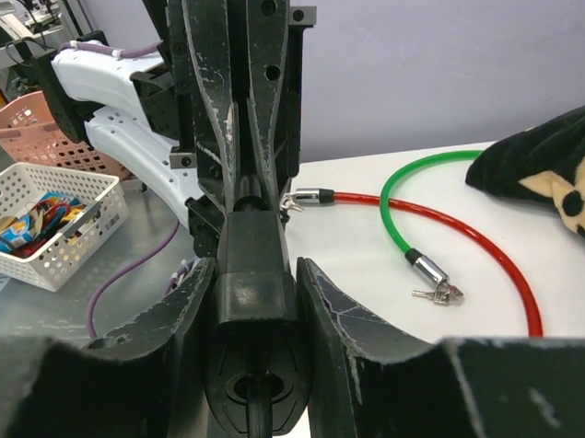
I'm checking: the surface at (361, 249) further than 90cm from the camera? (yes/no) No.
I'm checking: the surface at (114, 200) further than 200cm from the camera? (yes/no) No.
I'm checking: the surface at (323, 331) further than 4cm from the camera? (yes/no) Yes.
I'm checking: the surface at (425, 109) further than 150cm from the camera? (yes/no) No.
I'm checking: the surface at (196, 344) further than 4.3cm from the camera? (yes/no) Yes.
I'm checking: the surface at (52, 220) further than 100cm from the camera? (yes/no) No.
